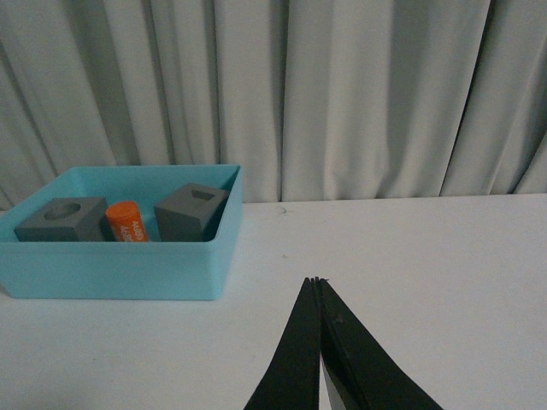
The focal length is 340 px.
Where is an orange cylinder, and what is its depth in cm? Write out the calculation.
Pixel: (124, 215)
Edges: (112, 228), (141, 219)
Size in pixels = √((141 − 112)² + (228 − 219)²) = 30 px
Actual size ≈ 4.3 cm
Depth = focal length × actual size / size in pixels = 340 × 4.3 / 30 = 48.7 cm
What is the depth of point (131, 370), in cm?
37.6
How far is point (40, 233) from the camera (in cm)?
47.7
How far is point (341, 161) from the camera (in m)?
0.66
